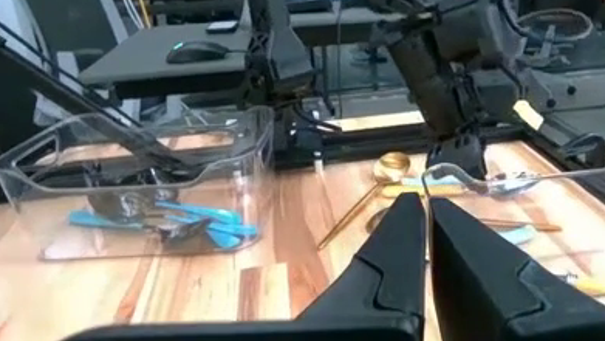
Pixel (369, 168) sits 697 mm from the camera.
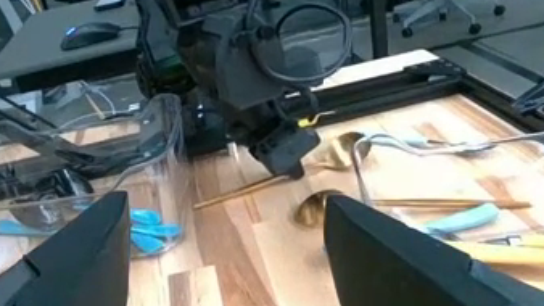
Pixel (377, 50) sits 2910 mm from the camera.
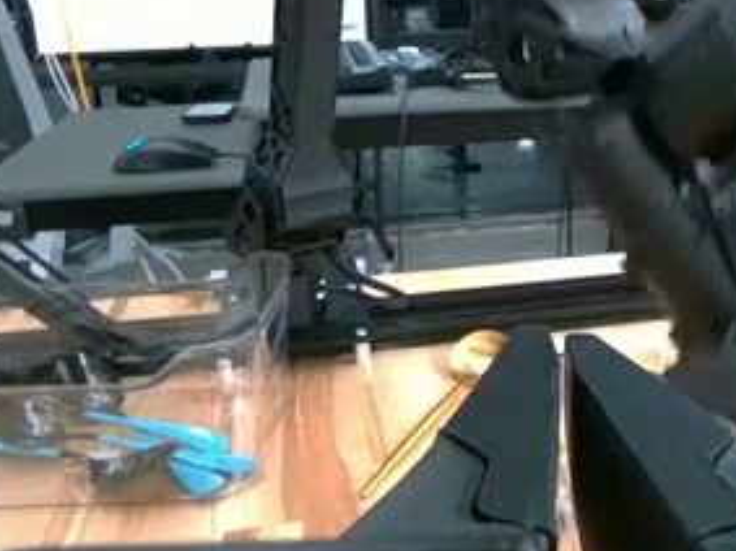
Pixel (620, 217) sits 386 mm from the camera.
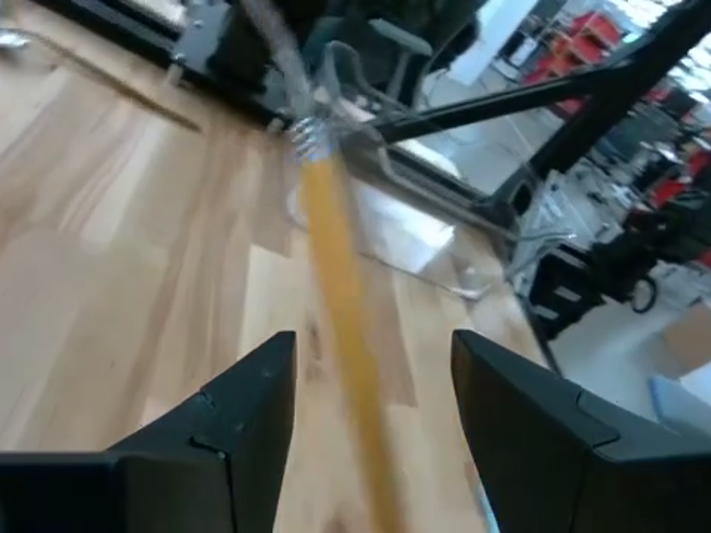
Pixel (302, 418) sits 271 mm from the camera.
